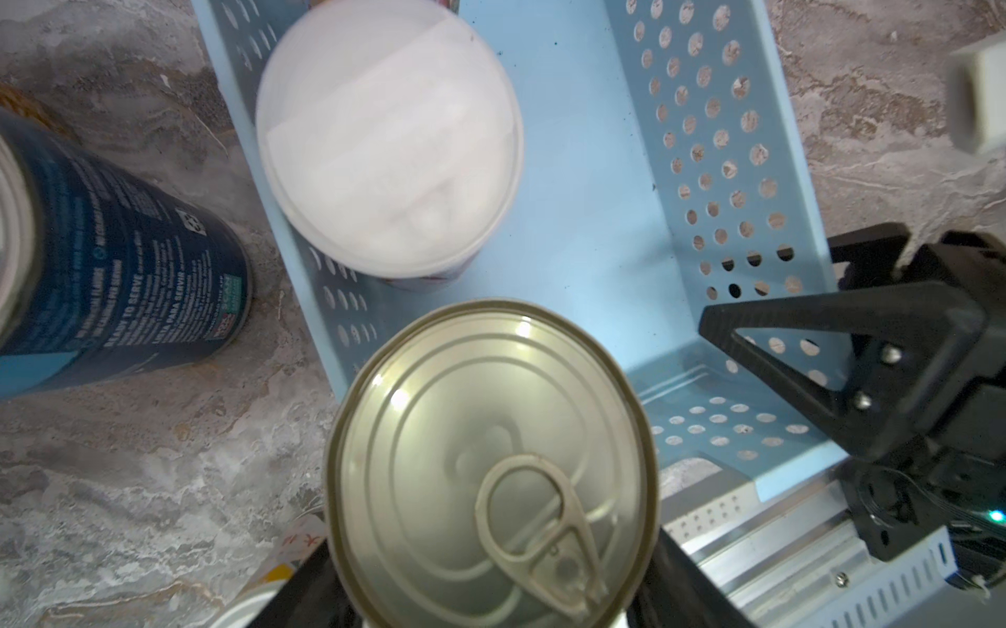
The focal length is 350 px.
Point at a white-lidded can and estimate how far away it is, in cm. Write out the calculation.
Pixel: (389, 123)
Edges: (258, 142), (523, 142)
Size in pixels = 523 - 258 = 265 px
True size ≈ 6.4 cm
Depth = focal length × true size / size in pixels = 350 × 6.4 / 265 = 8.5 cm
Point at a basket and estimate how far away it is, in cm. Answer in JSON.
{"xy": [662, 219], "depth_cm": 23.2}
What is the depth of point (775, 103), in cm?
15.2
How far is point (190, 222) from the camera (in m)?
0.152
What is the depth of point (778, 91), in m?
0.150
